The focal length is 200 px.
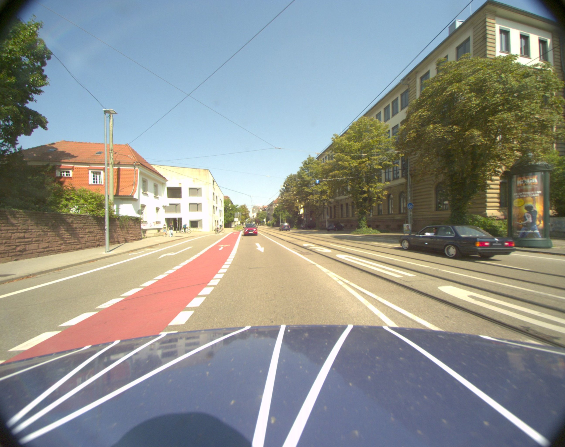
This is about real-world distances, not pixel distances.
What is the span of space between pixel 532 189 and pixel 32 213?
26532 mm

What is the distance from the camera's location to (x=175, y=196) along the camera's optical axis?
4258 centimetres

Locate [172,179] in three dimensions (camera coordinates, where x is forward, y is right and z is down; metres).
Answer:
(42.06, -23.51, -9.66)

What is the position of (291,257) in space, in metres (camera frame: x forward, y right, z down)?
(9.54, 0.37, 1.52)

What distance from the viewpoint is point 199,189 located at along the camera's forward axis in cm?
4347

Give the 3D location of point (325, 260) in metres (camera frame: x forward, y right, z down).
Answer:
(8.61, 1.83, 1.52)

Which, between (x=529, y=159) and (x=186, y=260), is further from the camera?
(x=529, y=159)

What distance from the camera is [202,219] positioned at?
4331 centimetres

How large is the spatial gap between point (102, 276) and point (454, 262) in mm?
13344

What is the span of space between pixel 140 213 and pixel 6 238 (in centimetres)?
1237

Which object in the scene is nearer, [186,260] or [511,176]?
[186,260]

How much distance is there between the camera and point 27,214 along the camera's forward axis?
9729 mm

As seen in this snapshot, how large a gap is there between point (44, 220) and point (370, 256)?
16936 mm

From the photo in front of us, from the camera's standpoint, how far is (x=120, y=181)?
2036cm

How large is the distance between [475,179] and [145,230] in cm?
3012

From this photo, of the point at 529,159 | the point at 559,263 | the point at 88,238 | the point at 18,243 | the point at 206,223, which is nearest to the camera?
the point at 559,263

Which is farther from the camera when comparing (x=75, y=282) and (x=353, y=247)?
(x=353, y=247)

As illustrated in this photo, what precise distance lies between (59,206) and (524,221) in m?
28.0

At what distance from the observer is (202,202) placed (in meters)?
43.2

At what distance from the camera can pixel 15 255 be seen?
30.2 feet

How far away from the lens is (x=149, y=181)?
24.4 m

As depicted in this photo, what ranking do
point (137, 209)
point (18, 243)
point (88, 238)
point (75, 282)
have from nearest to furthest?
point (75, 282), point (18, 243), point (88, 238), point (137, 209)

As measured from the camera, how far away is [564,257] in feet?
28.5
